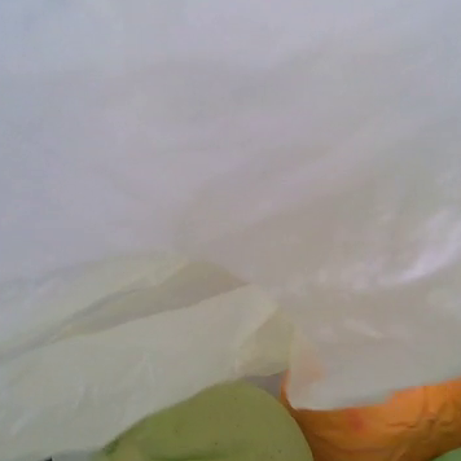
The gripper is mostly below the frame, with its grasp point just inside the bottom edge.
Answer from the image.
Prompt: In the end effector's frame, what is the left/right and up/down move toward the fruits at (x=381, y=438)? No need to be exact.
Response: It's 3 centimeters right and 4 centimeters down.

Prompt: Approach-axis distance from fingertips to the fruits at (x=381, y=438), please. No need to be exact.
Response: 4 centimeters more.

